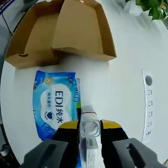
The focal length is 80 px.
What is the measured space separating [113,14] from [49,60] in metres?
0.385

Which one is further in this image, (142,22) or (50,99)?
(142,22)

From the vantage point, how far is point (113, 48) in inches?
7.88

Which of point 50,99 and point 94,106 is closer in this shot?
point 50,99

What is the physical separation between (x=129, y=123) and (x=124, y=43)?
28.7cm

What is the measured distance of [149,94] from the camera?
0.762 feet

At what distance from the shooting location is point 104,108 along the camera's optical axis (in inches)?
8.70

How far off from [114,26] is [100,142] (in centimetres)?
43.7

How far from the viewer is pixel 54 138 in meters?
0.064

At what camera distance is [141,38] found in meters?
0.272

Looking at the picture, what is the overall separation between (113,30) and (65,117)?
34.8 cm

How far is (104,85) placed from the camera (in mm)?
231

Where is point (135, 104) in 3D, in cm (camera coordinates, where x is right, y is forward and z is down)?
(16.4, 22.5, 6.7)

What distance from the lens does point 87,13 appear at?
22.7 cm

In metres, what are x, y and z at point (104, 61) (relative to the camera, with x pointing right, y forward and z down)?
(0.062, 0.242, -0.068)

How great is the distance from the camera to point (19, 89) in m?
0.217
